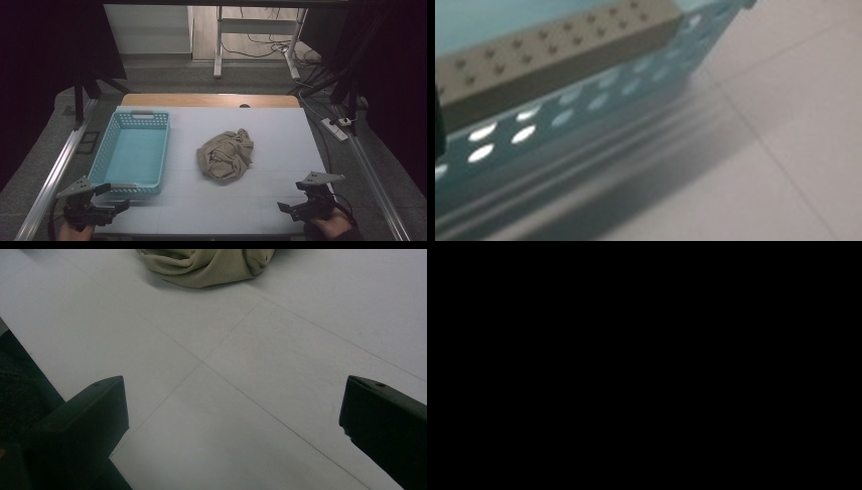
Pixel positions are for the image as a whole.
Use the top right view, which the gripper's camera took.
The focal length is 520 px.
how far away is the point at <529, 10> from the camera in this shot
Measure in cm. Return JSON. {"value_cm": 22.3}
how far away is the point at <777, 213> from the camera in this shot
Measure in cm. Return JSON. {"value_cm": 20.7}
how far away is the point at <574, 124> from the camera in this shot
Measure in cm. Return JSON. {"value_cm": 19.5}
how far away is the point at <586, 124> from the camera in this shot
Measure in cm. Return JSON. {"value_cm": 20.3}
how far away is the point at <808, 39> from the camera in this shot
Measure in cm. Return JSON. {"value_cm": 26.5}
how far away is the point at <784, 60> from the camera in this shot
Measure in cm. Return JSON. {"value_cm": 25.1}
